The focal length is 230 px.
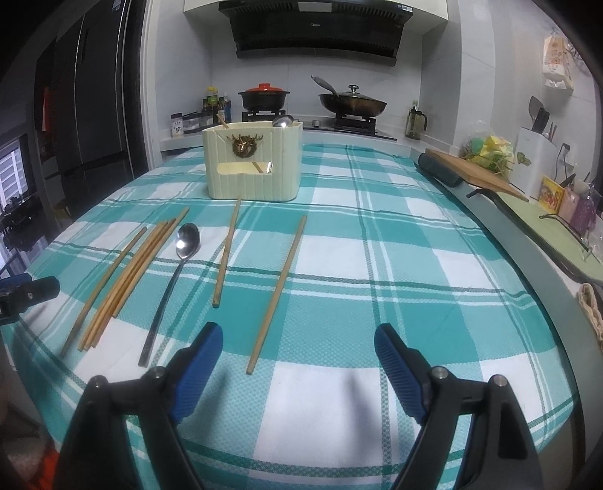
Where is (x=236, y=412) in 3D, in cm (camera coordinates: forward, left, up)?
(12.0, 3.9, -9.6)

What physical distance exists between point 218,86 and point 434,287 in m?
1.51

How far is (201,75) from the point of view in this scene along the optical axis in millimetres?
901

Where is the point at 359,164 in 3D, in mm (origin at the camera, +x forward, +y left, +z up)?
(592, -172, 269)

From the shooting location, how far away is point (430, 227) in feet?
1.05

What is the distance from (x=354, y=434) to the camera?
0.11 m

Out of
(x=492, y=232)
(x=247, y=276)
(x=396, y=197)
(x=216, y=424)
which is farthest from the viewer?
(x=396, y=197)

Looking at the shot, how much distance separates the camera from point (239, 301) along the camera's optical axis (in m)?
0.20

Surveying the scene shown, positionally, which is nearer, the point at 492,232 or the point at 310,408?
the point at 310,408

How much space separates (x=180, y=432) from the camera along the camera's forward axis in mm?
102

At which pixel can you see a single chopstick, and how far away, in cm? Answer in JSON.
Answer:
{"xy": [227, 250], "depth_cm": 25.2}

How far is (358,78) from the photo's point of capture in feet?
3.18

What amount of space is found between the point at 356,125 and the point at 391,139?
194mm

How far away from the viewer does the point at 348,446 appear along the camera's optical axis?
102mm

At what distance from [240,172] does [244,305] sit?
23.7 cm

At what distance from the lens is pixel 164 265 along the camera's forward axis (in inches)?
9.19

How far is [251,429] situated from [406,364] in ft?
0.33

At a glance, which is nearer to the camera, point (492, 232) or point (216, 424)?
point (216, 424)
